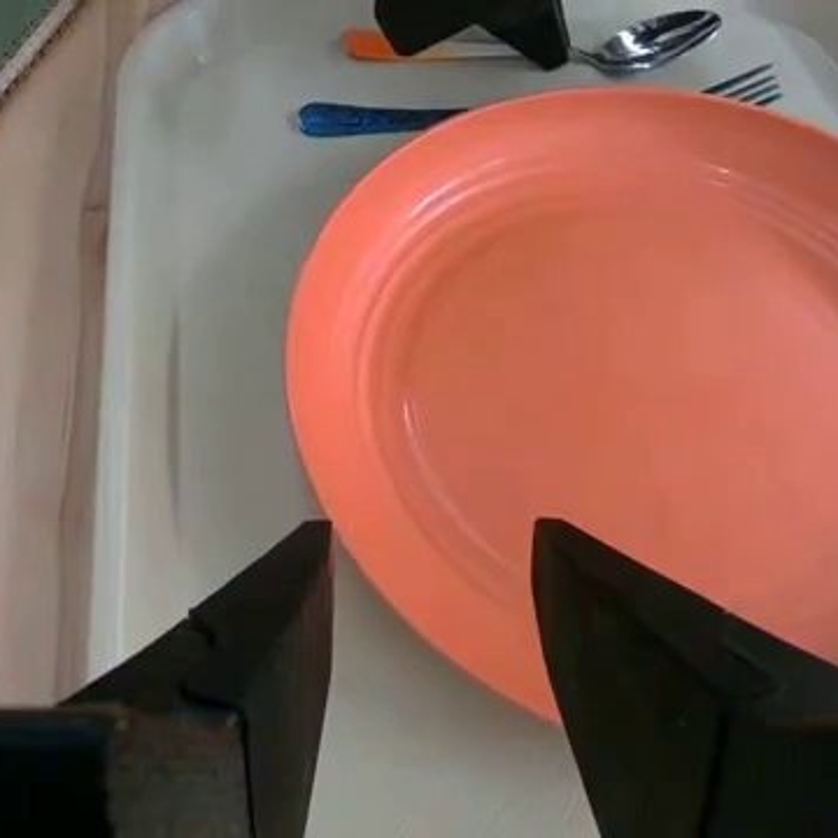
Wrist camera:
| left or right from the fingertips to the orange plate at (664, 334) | Right |
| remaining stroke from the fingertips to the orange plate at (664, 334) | 17 cm |
